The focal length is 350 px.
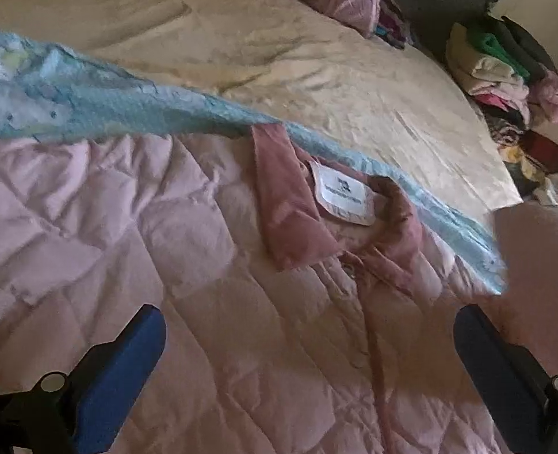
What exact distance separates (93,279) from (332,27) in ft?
3.360

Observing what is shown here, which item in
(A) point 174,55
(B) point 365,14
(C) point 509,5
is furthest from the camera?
(C) point 509,5

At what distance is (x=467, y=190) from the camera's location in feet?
2.277

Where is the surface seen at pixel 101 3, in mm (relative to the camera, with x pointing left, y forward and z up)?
(329, 486, 392)

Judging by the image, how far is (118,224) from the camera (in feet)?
0.800

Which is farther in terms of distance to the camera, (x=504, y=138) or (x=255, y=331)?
(x=504, y=138)

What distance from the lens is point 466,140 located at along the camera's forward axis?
3.014 feet

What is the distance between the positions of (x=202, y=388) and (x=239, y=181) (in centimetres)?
18.4

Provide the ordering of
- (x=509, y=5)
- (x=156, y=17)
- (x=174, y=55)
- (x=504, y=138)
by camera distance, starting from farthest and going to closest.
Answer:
(x=509, y=5) → (x=504, y=138) → (x=156, y=17) → (x=174, y=55)

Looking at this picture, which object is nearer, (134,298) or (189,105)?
(134,298)

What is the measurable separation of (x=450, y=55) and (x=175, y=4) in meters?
1.519

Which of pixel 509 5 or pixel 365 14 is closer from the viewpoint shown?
pixel 365 14

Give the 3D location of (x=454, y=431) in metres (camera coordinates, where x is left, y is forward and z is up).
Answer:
(-0.162, 0.267, -0.198)

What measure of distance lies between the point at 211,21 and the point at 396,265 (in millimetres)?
574

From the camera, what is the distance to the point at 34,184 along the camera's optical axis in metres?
0.219

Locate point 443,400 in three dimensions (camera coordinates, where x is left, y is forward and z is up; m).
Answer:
(-0.158, 0.291, -0.173)

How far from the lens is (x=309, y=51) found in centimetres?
71.3

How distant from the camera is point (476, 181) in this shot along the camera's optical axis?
75.1 cm

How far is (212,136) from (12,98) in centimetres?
22.5

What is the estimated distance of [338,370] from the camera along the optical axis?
0.267 m

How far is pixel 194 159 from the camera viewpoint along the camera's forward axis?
1.030ft

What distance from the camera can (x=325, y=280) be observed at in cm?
31.5

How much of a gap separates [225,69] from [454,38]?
1.586 meters
